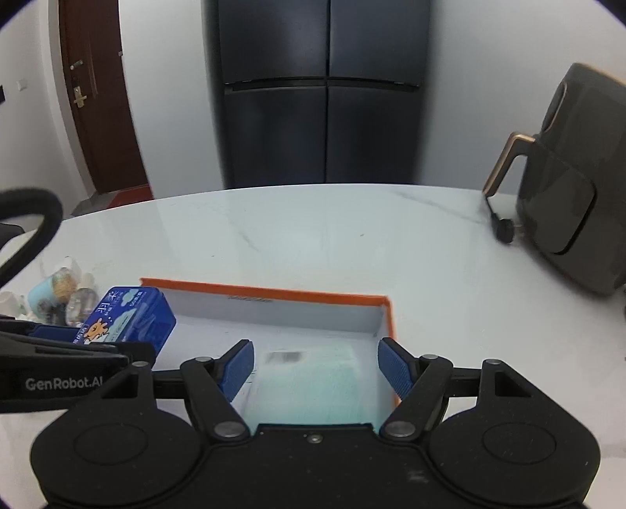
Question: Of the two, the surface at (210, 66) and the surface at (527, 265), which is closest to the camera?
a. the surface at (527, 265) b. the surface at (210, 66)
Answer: a.

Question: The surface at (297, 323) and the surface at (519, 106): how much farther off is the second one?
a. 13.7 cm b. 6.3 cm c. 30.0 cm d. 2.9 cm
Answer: c.

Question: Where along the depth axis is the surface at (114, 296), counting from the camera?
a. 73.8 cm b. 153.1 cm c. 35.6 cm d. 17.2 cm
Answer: d.

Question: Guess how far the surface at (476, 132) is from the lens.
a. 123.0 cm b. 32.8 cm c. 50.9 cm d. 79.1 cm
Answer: d.

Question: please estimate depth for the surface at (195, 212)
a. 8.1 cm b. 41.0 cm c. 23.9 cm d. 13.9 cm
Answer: b.

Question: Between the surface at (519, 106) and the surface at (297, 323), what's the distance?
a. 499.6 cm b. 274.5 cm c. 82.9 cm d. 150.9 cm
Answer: c.

